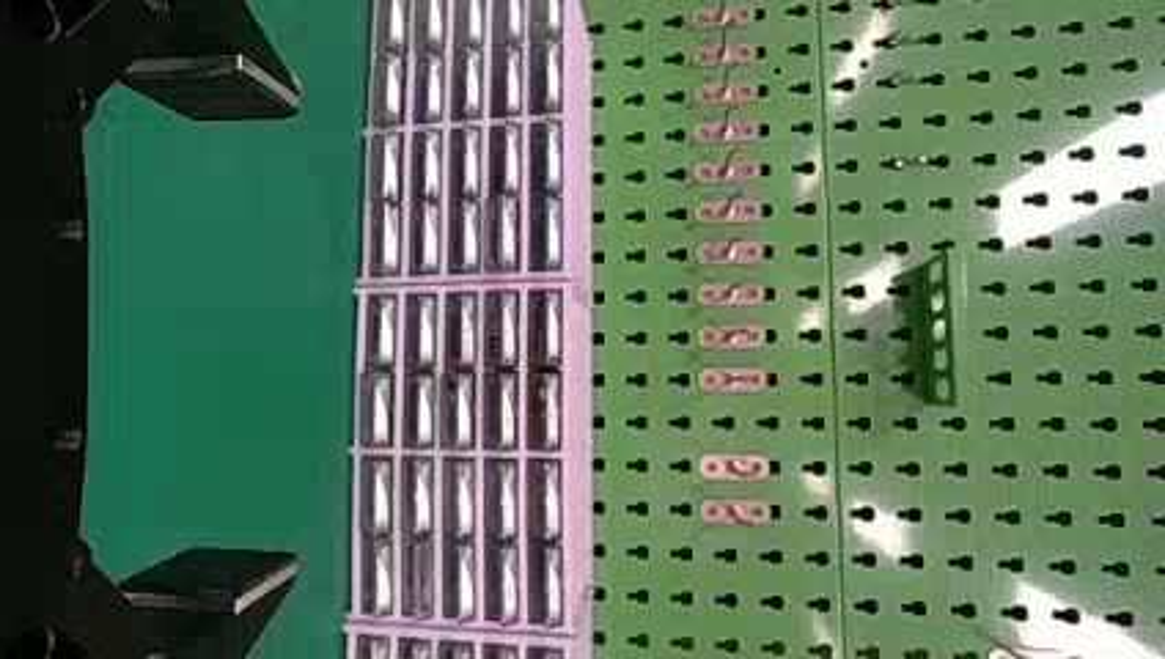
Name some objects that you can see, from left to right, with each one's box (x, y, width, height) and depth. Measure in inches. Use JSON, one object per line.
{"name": "small metal part", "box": [365, 459, 28, 79], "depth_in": 22.7}
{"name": "small metal part", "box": [365, 541, 28, 77], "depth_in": 22.4}
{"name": "small metal part", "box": [368, 297, 30, 71], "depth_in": 23.3}
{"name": "small metal part", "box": [379, 55, 25, 71], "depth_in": 23.8}
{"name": "small metal part", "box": [409, 459, 25, 76], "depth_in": 22.4}
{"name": "small metal part", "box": [445, 373, 30, 77], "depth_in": 22.2}
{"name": "small metal part", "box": [544, 546, 19, 80], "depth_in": 21.4}
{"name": "green pegboard", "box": [591, 0, 574, 659], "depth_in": 25.7}
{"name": "small metal part", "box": [692, 44, 69, 22], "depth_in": 28.6}
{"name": "small metal part", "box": [692, 121, 69, 25], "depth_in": 28.2}
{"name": "small metal part", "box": [692, 157, 72, 27], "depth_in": 27.9}
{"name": "small metal part", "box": [695, 239, 69, 27], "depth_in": 27.5}
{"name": "small metal part", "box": [695, 195, 69, 30], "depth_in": 27.6}
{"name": "small metal part", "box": [695, 82, 69, 25], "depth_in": 28.4}
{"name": "small metal part", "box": [698, 368, 71, 25], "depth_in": 27.0}
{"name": "small metal part", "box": [698, 324, 69, 27], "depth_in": 27.2}
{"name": "small metal part", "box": [698, 283, 69, 25], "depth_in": 27.4}
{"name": "small metal part", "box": [701, 456, 71, 27], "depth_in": 26.6}
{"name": "small metal part", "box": [701, 500, 71, 27], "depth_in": 26.4}

